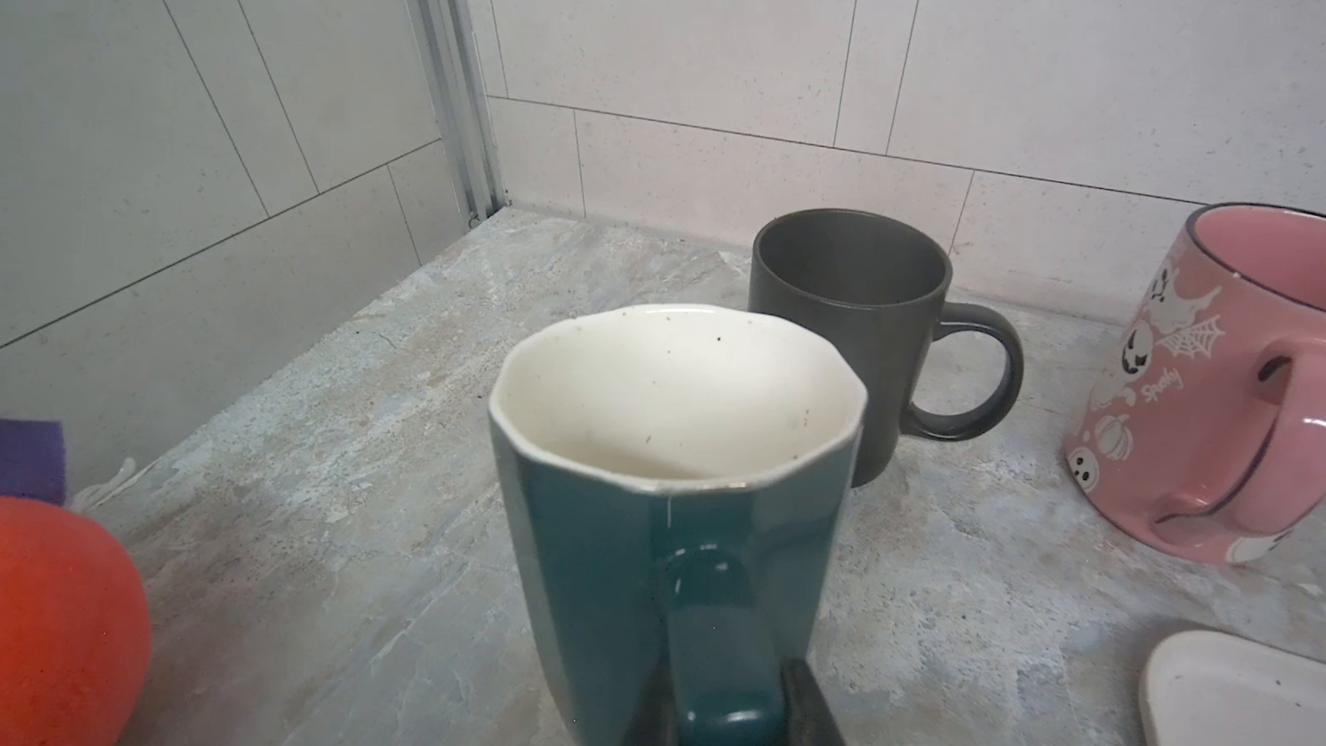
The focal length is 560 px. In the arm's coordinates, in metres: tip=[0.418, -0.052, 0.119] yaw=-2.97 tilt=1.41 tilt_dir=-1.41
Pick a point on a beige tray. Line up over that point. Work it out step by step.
Beige tray: pixel (1286, 741)
Spot straight below the gripper: below the image
Error right in the image ≈ 0.188 m
Error up in the image ≈ 0.031 m
Image right, in the arm's axes = (cos(yaw), sin(yaw)) = (cos(-2.97), sin(-2.97)) = (-0.985, -0.171)
Image up, in the arm's axes = (-sin(yaw), cos(yaw)) = (0.171, -0.985)
Move = error right * image right + error up * image up = 0.188 * (-0.985, -0.171) + 0.031 * (0.171, -0.985) = (-0.180, -0.063) m
Goal = tip + move = (0.418, -0.052) + (-0.180, -0.063) = (0.238, -0.115) m
Length of the move = sqrt((-0.180)^2 + (-0.063)^2) = 0.191 m
Already lined up (within 0.02 m)? 0.191 >= 0.02, so no
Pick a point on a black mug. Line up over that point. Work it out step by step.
Black mug: pixel (850, 273)
Spot straight below the gripper: below the image
Error right in the image ≈ 0.062 m
Error up in the image ≈ 0.194 m
Image right, in the arm's axes = (cos(yaw), sin(yaw)) = (cos(-2.97), sin(-2.97)) = (-0.985, -0.171)
Image up, in the arm's axes = (-sin(yaw), cos(yaw)) = (0.171, -0.985)
Move = error right * image right + error up * image up = 0.062 * (-0.985, -0.171) + 0.194 * (0.171, -0.985) = (-0.028, -0.202) m
Goal = tip + move = (0.418, -0.052) + (-0.028, -0.202) = (0.390, -0.254) m
Length of the move = sqrt((-0.028)^2 + (-0.202)^2) = 0.204 m
Already lined up (within 0.02 m)? 0.204 >= 0.02, so no
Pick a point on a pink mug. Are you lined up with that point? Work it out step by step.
Pink mug: pixel (1308, 325)
Spot straight below the gripper: below the image
Error right in the image ≈ 0.181 m
Error up in the image ≈ 0.097 m
Image right, in the arm's axes = (cos(yaw), sin(yaw)) = (cos(-2.97), sin(-2.97)) = (-0.985, -0.171)
Image up, in the arm's axes = (-sin(yaw), cos(yaw)) = (0.171, -0.985)
Move = error right * image right + error up * image up = 0.181 * (-0.985, -0.171) + 0.097 * (0.171, -0.985) = (-0.162, -0.126) m
Goal = tip + move = (0.418, -0.052) + (-0.162, -0.126) = (0.256, -0.178) m
Length of the move = sqrt((-0.162)^2 + (-0.126)^2) = 0.205 m
Lined up (within 0.02 m)? 0.205 >= 0.02, so no
